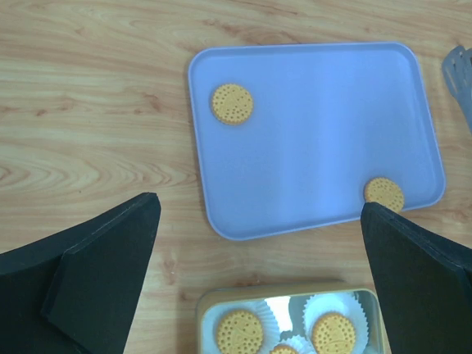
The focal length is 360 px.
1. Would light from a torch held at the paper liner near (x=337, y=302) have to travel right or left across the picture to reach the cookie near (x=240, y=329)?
left
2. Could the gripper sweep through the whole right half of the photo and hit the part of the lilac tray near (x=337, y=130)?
yes
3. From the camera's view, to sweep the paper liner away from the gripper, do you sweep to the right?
yes
